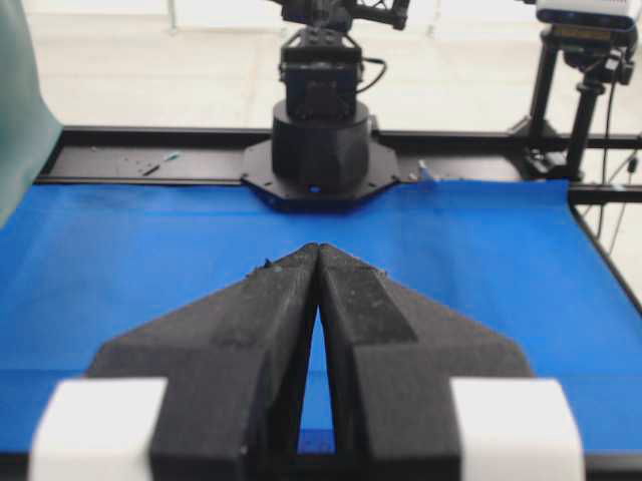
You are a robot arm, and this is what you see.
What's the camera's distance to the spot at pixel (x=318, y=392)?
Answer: The image puts the spot at pixel (x=318, y=392) at a depth of 20.5 inches.
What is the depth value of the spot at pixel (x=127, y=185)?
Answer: Measured from the camera, the spot at pixel (x=127, y=185) is 32.3 inches away.
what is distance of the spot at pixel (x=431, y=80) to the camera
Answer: Looking through the camera, the spot at pixel (x=431, y=80) is about 141.0 inches away.
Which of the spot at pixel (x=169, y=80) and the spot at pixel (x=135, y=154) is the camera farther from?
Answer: Depth comparison of the spot at pixel (x=169, y=80) and the spot at pixel (x=135, y=154): the farther is the spot at pixel (x=169, y=80).
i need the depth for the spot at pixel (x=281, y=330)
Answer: The depth of the spot at pixel (x=281, y=330) is 4.1 inches.
